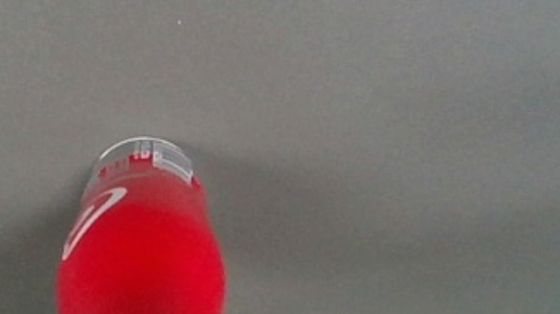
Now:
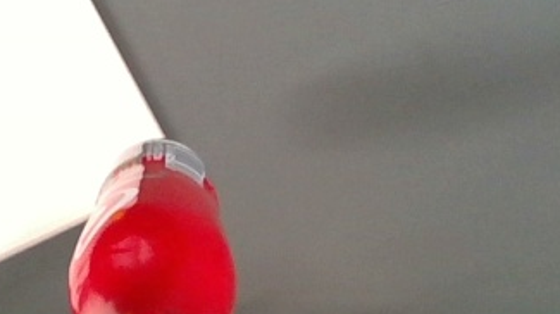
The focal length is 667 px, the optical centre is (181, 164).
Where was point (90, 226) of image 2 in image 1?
moved
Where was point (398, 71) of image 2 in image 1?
[57, 183]
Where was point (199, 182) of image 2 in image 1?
moved
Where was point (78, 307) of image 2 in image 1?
moved
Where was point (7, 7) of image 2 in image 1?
out of view
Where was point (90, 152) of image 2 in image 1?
out of view
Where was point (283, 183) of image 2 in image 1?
out of view
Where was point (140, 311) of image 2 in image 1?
moved
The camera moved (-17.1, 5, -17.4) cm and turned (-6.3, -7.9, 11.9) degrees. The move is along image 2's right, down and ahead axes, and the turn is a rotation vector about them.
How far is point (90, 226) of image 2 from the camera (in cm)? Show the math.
Match in image 1: it moved, so can't triangulate
Estimated depth ≈ 20.1 cm
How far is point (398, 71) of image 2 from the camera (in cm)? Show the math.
Match in image 1: (57, 183)
Lens distortion: small
With the camera's turn undone = (57, 183) rotated by (6.3, 7.9, -11.9) degrees = (149, 126)
Shift in x = 149 − 398 = -249 px
Pixels from centre = 149 − 181 = -32 px
Depth = (focal length × move right − pixels from centre × move ahead) ÷ shift = (667 × (-17.1) − (-32) × (-17.4)) ÷ (-249) = (-11405.7 − 556.8) ÷ (-249) = -11962.5 ÷ (-249) = 48.0 cm
